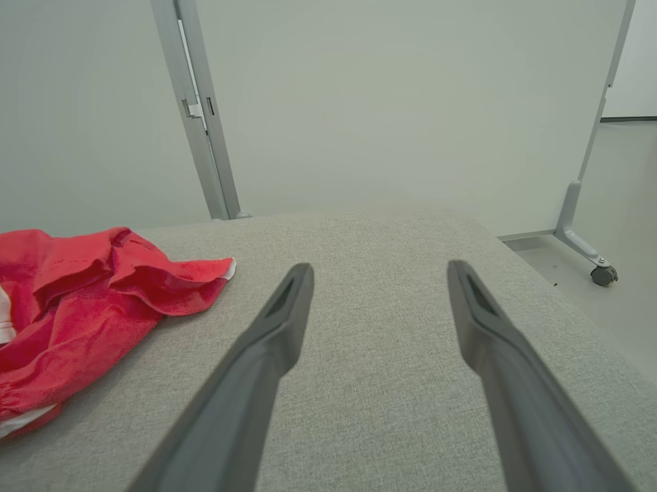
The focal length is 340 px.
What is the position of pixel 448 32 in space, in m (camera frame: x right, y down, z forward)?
(0.254, -0.454, 0.672)

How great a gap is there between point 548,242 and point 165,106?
1163 millimetres

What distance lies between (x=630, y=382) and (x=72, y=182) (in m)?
0.937

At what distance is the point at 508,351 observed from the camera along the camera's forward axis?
6.8 cm

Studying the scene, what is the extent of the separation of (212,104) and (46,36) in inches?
11.27

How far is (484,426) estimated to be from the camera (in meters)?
0.200

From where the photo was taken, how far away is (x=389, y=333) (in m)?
0.273

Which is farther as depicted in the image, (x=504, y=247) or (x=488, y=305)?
(x=504, y=247)

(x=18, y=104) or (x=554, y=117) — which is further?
(x=554, y=117)

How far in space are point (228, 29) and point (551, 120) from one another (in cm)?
78.0

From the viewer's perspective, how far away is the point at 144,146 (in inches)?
28.16

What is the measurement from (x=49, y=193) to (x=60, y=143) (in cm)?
11.3

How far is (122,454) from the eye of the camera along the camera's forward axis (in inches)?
8.23

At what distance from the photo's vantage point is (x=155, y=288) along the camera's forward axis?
0.923 ft

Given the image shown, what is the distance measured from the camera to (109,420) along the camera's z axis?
227 mm

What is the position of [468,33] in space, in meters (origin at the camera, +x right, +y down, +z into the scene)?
(0.301, -0.458, 0.677)

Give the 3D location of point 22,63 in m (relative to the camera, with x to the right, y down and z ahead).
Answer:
(-0.544, -0.326, 0.624)

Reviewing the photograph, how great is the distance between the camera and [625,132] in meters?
2.290

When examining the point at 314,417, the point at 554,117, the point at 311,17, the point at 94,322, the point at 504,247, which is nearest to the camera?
the point at 314,417

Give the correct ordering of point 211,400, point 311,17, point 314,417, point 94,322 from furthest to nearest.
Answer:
point 311,17 > point 94,322 > point 314,417 > point 211,400

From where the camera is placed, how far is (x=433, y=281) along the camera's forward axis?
12.97 inches

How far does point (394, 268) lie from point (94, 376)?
0.264 m

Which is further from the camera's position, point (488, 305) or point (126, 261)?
point (126, 261)
